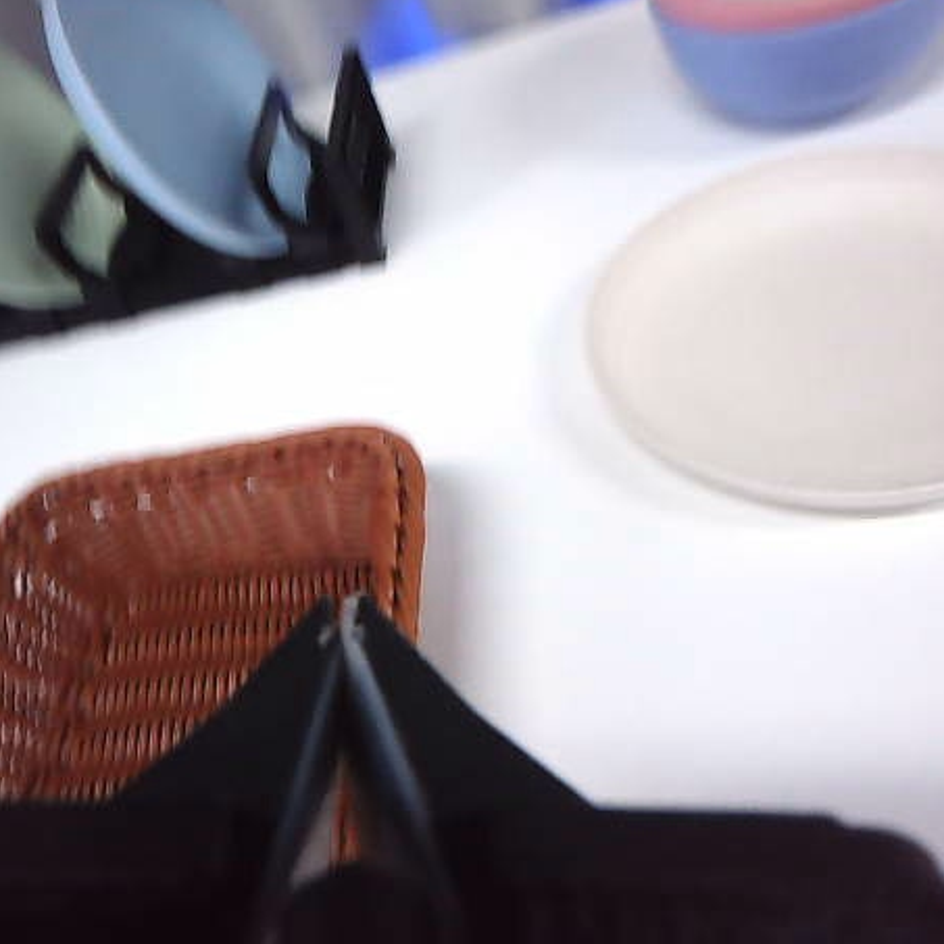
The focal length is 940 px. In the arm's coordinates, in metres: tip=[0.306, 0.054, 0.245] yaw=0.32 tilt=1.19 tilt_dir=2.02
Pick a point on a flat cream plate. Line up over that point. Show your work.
Flat cream plate: pixel (807, 328)
Where the gripper would land: below the picture
Gap right in the picture ≈ 0.146 m
Gap up in the picture ≈ 0.260 m
Picture right, in the arm's axes = (cos(yaw), sin(yaw)) = (cos(0.32), sin(0.32)) = (0.949, 0.315)
Picture up, in the arm's axes = (-sin(yaw), cos(yaw)) = (-0.315, 0.949)
Move = gap right × picture right + gap up × picture up = 0.146 × (0.949, 0.315) + 0.260 × (-0.315, 0.949) = (0.057, 0.293) m
Target = tip + move = (0.306, 0.054) + (0.057, 0.293) = (0.363, 0.347) m
Length of the move = √(0.057² + 0.293²) = 0.298 m
Lined up already (within 0.02 m)? 0.298 ≥ 0.02, so no
